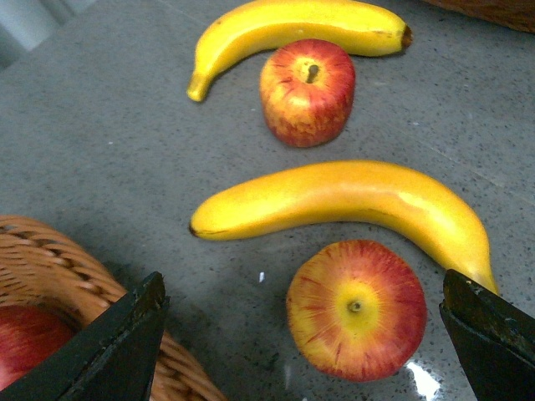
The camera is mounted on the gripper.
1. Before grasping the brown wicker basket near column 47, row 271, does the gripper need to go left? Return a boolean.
True
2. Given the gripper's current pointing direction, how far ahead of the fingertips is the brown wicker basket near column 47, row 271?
7.6 centimetres
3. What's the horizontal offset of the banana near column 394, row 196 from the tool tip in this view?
Right 6.7 centimetres
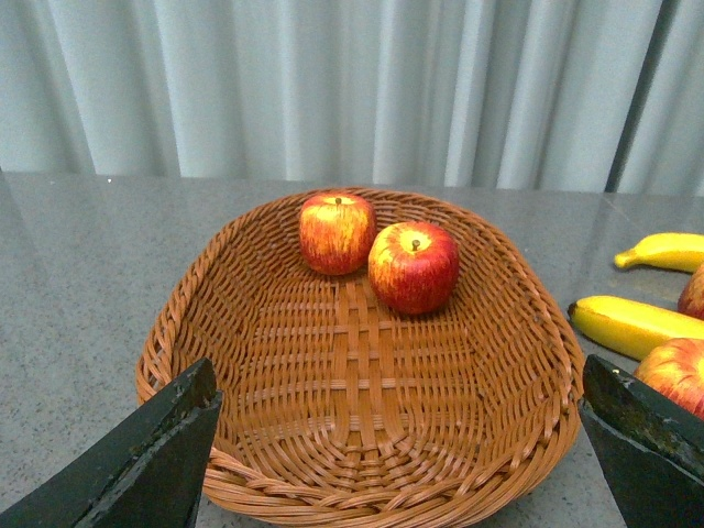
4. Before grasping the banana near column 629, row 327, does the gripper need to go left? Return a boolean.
False
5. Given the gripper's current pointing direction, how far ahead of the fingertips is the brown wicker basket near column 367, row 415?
10.7 centimetres
